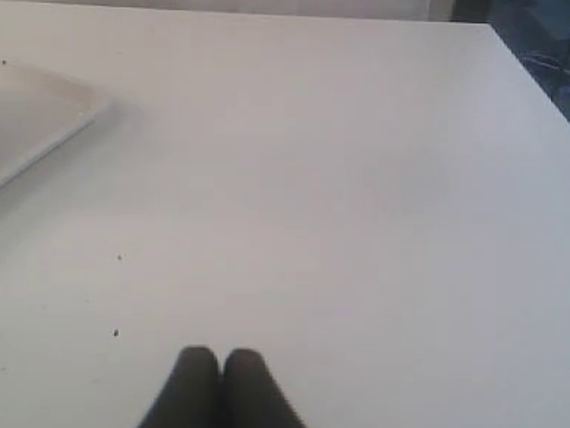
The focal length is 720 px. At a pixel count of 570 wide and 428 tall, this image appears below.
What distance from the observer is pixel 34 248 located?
1.280 feet

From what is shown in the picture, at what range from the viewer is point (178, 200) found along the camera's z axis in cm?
44.6

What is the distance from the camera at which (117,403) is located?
11.82 inches

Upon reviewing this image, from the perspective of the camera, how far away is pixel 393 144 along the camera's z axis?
529 mm

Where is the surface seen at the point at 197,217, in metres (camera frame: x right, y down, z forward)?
(-0.053, 0.002, 0.432)

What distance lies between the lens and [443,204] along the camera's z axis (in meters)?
0.468

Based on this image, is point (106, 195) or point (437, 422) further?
point (106, 195)

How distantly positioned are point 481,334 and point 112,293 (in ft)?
0.613

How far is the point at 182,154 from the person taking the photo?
0.492m

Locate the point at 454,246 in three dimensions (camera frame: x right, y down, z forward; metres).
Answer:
(0.097, 0.019, 0.430)

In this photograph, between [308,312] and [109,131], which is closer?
[308,312]

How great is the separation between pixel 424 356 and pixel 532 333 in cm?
6.2

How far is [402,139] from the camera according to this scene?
1.760 ft

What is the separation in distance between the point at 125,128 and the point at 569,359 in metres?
0.323

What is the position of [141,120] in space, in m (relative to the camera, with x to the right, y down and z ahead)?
(-0.106, -0.069, 0.527)

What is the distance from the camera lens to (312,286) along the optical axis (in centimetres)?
38.8

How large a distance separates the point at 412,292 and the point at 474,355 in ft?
0.163

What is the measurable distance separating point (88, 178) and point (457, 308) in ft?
0.782

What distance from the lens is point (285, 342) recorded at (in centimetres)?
35.1

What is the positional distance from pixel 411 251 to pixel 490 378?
9.8 cm
